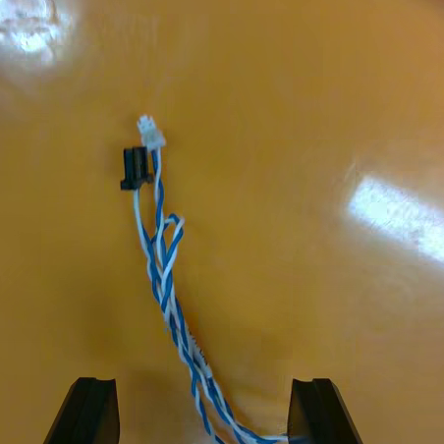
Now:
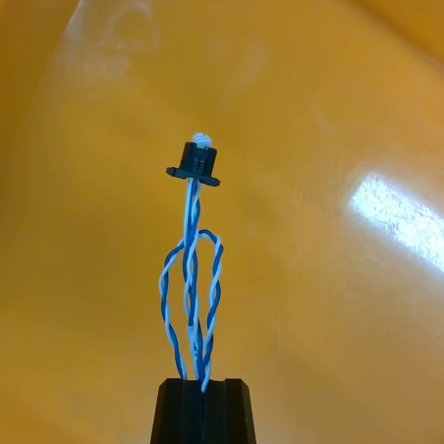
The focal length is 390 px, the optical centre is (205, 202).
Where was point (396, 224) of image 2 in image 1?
[419, 229]
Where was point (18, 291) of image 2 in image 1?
out of view
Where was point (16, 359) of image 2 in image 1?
out of view
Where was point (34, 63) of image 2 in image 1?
out of view
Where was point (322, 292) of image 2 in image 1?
[332, 333]
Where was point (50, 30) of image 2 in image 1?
out of view
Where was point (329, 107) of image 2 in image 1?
[306, 82]
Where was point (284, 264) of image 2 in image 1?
[275, 302]
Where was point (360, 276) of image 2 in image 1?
[380, 305]
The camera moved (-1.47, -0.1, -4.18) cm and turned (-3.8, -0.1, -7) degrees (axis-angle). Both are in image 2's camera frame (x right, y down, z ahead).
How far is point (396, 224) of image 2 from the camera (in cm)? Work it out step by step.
Match in image 1: (419, 229)
Lens distortion: small
Without the rotation = (419, 229) rotated by (3.8, 0.1, 7) degrees = (416, 229)
Shift in x = 416 − 396 = 20 px
Pixels from centre = 416 − 205 = 211 px
Depth = (focal length × move right − pixels from centre × move ahead) / shift = (390 × (-1.47) − 211 × (-4.18)) / 20 = (-573.3 − (-881.98)) / 20 = 308.68 / 20 = 15.4 cm
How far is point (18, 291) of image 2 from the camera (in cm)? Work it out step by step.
Match in image 1: out of view, so can't triangulate
Depth by eye ≈ 16.5 cm
